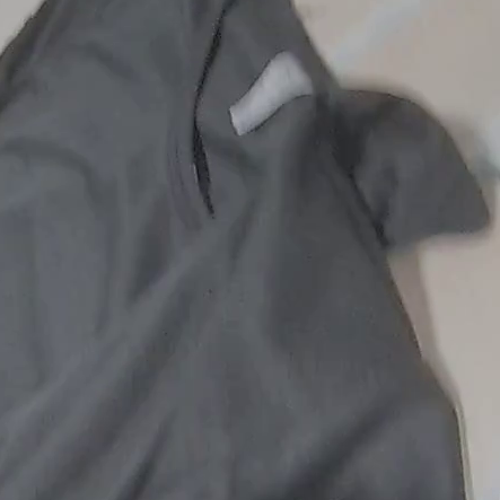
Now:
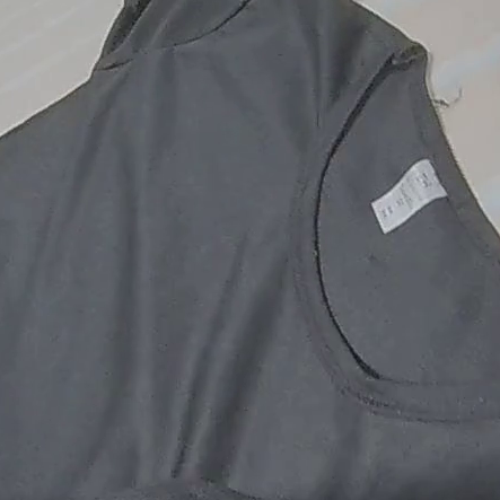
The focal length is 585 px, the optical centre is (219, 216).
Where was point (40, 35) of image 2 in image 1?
out of view
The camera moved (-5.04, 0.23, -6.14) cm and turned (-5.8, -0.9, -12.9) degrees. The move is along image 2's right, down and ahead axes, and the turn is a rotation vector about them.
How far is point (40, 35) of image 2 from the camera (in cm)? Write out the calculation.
In image 1: out of view, so can't triangulate
Depth by eye ≈ 58.3 cm
